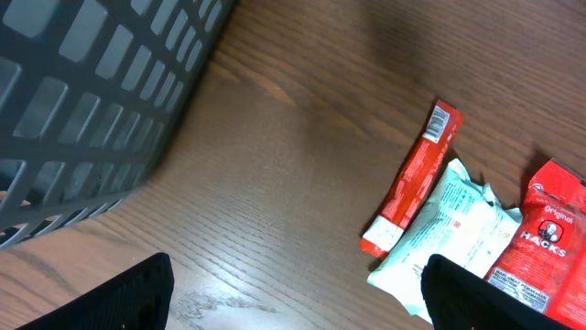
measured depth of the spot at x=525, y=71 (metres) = 0.283
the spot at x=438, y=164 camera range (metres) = 0.268
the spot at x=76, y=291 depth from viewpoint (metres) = 0.278
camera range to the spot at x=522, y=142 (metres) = 0.279
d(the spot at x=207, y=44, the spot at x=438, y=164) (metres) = 0.230
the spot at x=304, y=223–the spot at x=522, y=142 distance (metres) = 0.220
